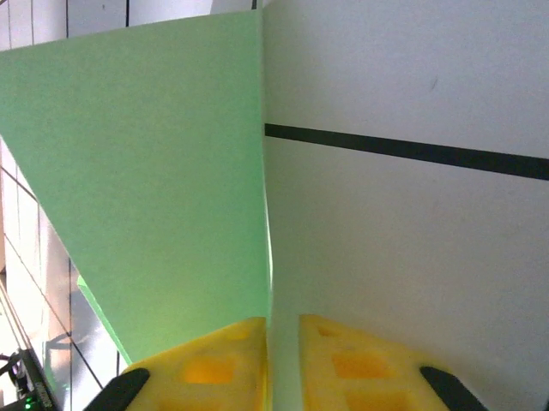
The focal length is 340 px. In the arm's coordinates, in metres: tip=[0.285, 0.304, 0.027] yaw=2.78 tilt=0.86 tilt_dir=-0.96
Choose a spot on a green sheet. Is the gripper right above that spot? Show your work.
Green sheet: at (132, 126)
Where the gripper would land: (315, 319)
Gap right in the image ~ -0.025 m
Gap up in the image ~ 0.057 m
Image right, in the arm's axes = (cos(yaw), sin(yaw)) = (cos(2.78), sin(2.78)) = (-0.935, 0.354)
Image up, in the arm's axes = (-sin(yaw), cos(yaw)) = (-0.354, -0.935)
Move = gap right * image right + gap up * image up = -0.025 * (-0.935, 0.354) + 0.057 * (-0.354, -0.935) = (0.003, -0.062) m
Goal = tip + move = (0.285, 0.304) + (0.003, -0.062) = (0.288, 0.242) m
Length of the move = sqrt(0.003**2 + (-0.062)**2) = 0.062 m
Lined up (within 0.02 m)? 0.062 >= 0.02, so no
